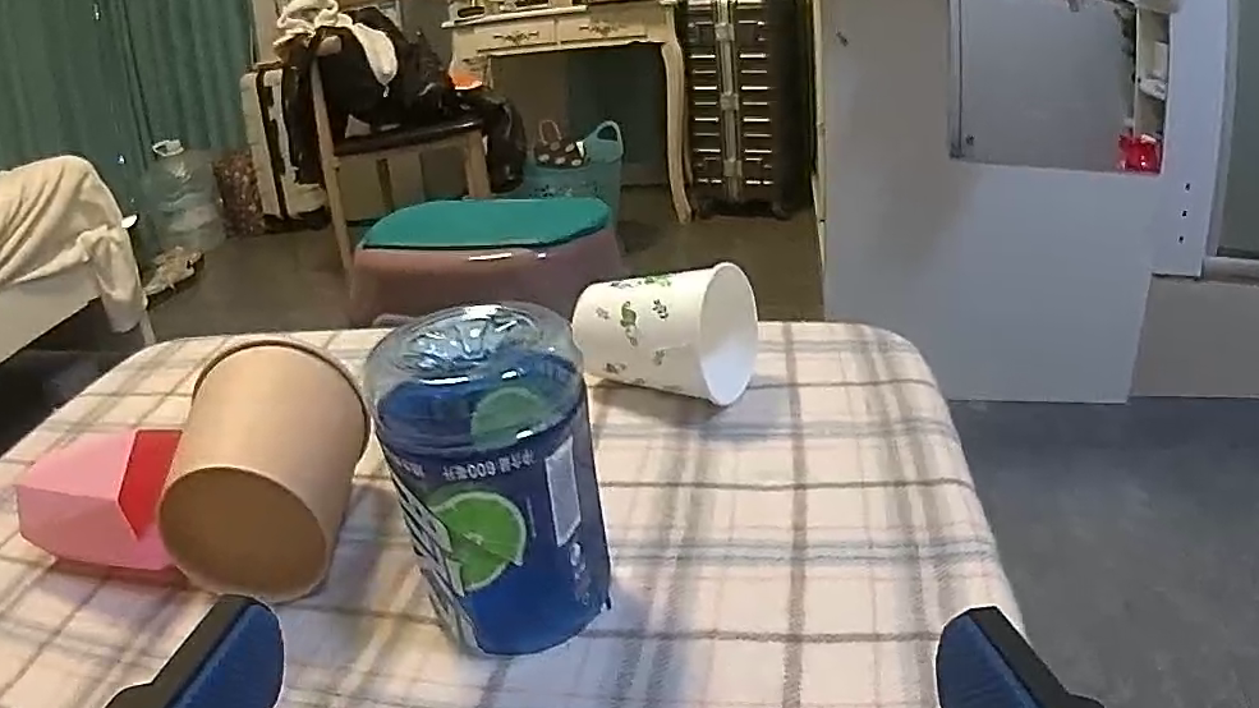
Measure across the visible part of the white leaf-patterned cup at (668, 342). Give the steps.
True size ~ 6.1 cm
Opposite edges: (657, 277), (677, 395)
Size in pixels = sqrt((677 - 657)**2 + (395 - 277)**2) = 120 px
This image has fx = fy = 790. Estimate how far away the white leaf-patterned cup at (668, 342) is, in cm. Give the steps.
Distance = focal length * true size / size in pixels = 790 * 6.1 / 120 = 40.2 cm
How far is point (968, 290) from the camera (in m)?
1.255
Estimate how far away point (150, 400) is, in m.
0.484
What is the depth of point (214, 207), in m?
2.792
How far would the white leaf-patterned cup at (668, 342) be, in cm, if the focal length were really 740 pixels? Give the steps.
Distance = focal length * true size / size in pixels = 740 * 6.1 / 120 = 37.6 cm
